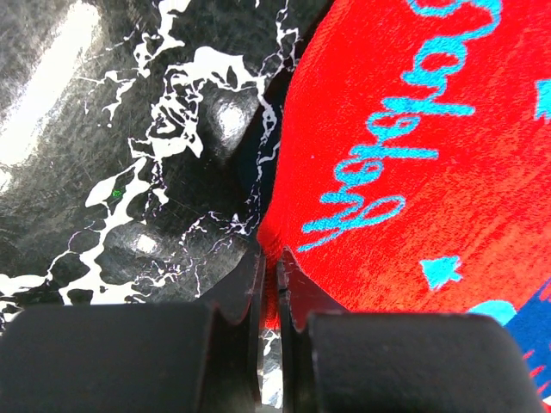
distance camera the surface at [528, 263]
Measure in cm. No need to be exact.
25 centimeters.
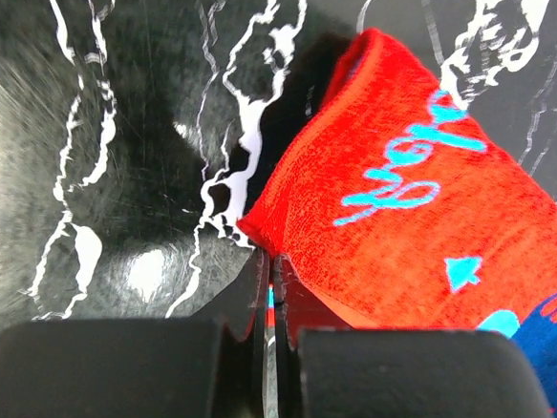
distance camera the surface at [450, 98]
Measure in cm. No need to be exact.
17 centimeters.
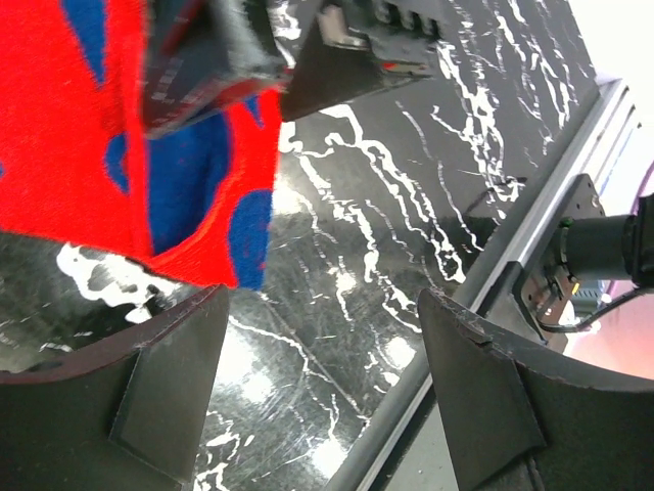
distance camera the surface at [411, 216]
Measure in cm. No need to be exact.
30 centimeters.
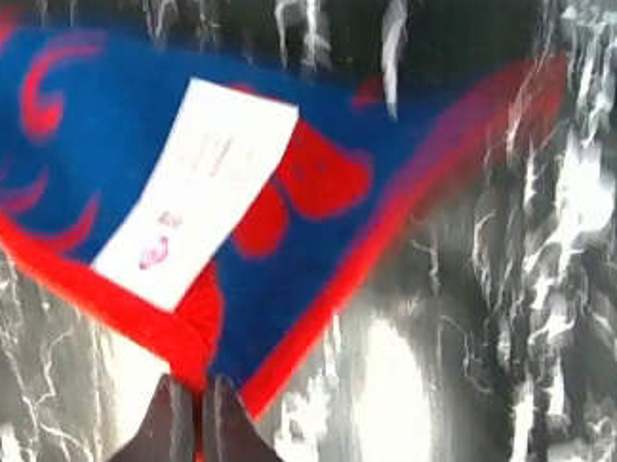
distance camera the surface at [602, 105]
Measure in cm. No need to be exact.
37 centimeters.
